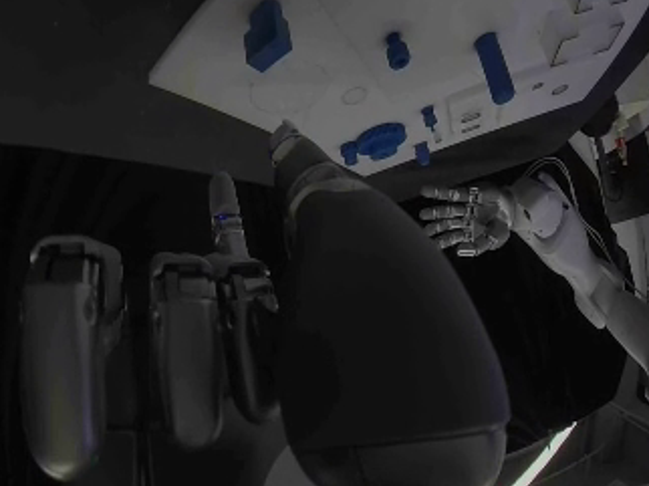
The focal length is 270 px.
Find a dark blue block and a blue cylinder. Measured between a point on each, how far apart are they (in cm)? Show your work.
Dark blue block: at (267, 41), depth ~ 12.0 cm
Blue cylinder: at (494, 67), depth ~ 13.3 cm
Offset in the image plane ~ 14.6 cm
Depth offset = 13.3 - 12.0 = 1.3 cm
Total distance = sqrt(offset in the image plane**2 + depth offset**2) = sqrt(14.6**2 + 1.3**2) = 14.7 cm
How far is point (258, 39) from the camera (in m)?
0.123
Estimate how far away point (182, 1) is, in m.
0.119
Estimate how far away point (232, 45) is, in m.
0.150
